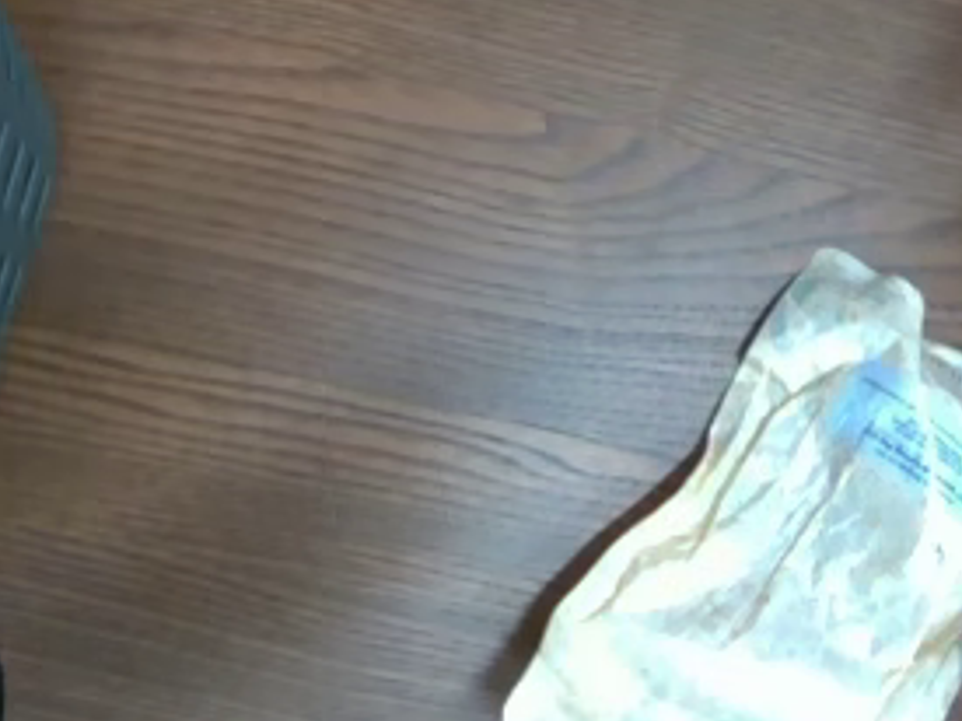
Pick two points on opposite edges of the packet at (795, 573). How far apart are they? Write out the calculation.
True size ≈ 12.3 cm
Edges: (680, 490), (955, 688)
Size in the image = √((955 - 680)² + (688 - 490)²) = 339 px
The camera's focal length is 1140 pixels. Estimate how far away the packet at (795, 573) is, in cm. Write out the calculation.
Distance from the camera = focal length · true size / size in the image = 1140 · 12.3 / 339 = 41.4 cm
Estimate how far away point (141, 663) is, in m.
0.407
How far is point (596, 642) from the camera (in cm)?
40.6
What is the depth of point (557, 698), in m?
0.398
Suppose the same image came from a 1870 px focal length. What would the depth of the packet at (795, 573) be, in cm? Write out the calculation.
Distance from the camera = focal length · true size / size in the image = 1870 · 12.3 / 339 = 67.8 cm
